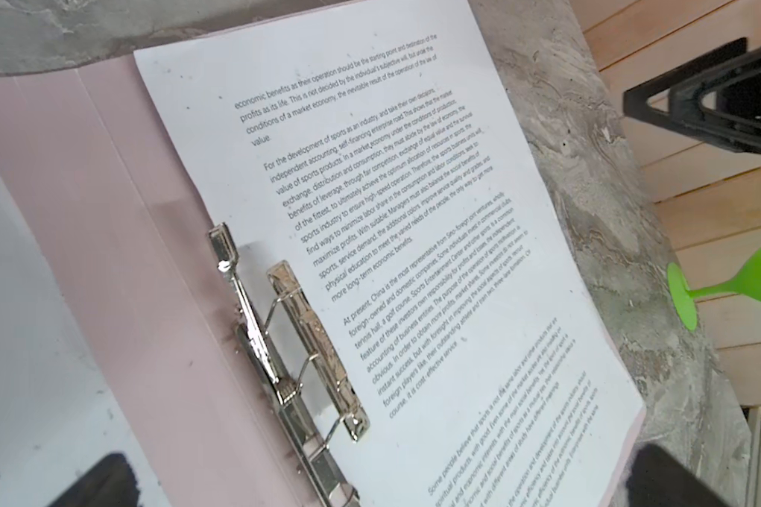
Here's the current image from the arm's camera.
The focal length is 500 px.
Query: If I wanted my jaws lined up with the silver clip seen at <289, 395>, how far would I slide sideways (cm)?
Result: left: 3.3cm
Query: Quick check: fingertips to the silver clip seen at <289, 395>, along the approach axis, how far (cm)?
Result: 7.5cm
